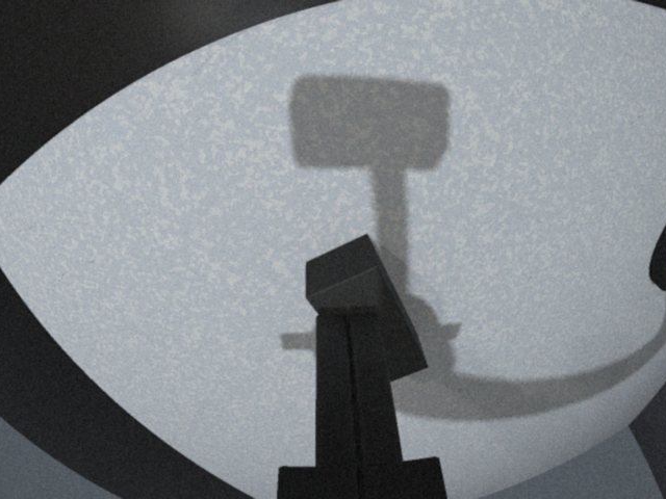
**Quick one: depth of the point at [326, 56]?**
Approximately 11.3 cm.

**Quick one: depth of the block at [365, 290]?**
Approximately 14.0 cm.

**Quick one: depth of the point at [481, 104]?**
Approximately 12.6 cm.

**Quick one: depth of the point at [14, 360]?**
Approximately 123.0 cm.

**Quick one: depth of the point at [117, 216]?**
Approximately 14.3 cm.

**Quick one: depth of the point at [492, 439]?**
Approximately 33.1 cm.

